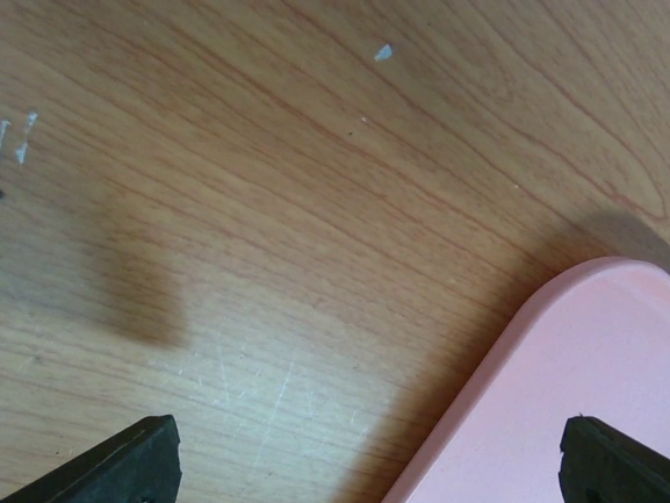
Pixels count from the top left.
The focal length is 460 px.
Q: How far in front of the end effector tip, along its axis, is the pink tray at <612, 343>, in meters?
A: ~0.064 m
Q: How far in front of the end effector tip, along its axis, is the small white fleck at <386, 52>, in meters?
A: ~0.040 m
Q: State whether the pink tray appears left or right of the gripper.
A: right
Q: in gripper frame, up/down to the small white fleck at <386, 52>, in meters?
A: up by 0.075 m
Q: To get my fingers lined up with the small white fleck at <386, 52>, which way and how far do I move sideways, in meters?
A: right by 0.003 m
